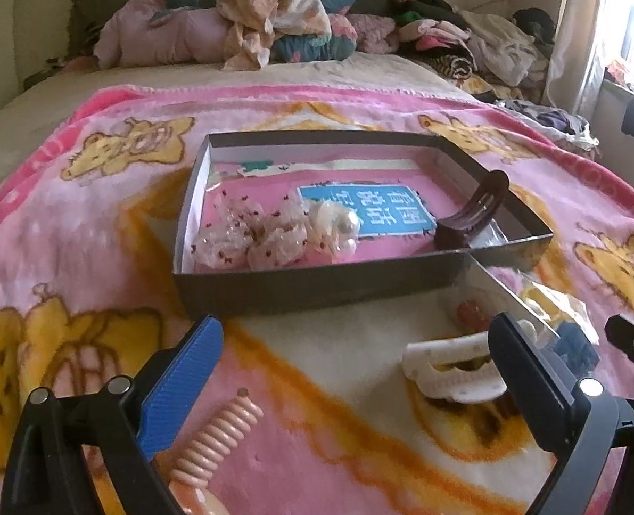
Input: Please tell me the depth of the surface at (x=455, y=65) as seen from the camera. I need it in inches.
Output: About 50.2 inches.
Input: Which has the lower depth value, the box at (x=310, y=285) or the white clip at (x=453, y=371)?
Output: The white clip.
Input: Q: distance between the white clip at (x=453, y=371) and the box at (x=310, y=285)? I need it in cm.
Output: About 9.6 centimetres.
